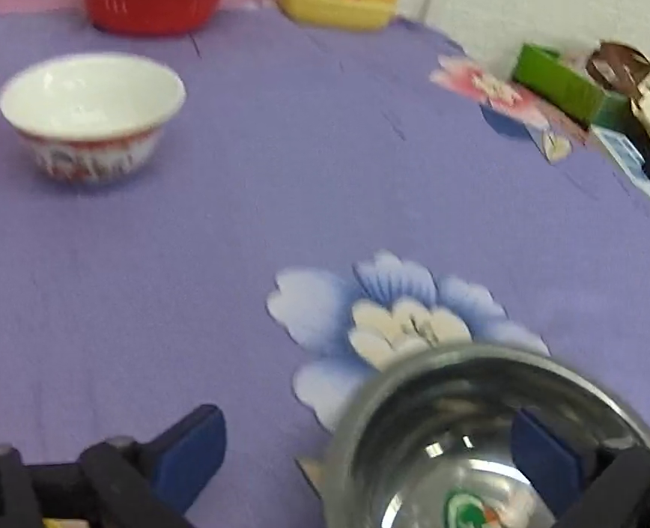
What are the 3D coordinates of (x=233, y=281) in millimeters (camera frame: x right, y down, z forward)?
(-46, 8, 277)

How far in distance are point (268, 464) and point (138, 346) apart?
0.255ft

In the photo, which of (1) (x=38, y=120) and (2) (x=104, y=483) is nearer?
(2) (x=104, y=483)

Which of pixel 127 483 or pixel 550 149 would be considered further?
pixel 550 149

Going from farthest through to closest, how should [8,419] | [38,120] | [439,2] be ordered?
[439,2] > [38,120] > [8,419]

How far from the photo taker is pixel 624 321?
318mm

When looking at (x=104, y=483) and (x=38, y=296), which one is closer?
(x=104, y=483)

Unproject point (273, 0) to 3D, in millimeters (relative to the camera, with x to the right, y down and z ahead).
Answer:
(-72, -341, 667)

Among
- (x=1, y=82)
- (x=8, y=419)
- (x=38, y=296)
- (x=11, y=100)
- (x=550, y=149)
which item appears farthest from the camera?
(x=550, y=149)

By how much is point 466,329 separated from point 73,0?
0.57 m

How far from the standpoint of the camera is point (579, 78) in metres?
0.79

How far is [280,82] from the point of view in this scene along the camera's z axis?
47.2 centimetres

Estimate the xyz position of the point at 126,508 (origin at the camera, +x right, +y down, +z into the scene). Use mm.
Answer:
(-30, 36, 75)

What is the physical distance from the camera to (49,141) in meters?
0.26

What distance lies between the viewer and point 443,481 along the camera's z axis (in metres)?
0.19

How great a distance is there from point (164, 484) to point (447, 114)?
0.45m

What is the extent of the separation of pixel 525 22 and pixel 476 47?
107 mm

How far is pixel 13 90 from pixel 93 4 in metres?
0.25

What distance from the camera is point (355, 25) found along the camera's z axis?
63.8cm

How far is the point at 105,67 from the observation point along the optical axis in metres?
0.33

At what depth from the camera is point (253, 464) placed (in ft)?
0.67

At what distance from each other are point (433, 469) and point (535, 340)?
0.13m

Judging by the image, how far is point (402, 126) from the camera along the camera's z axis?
1.480ft
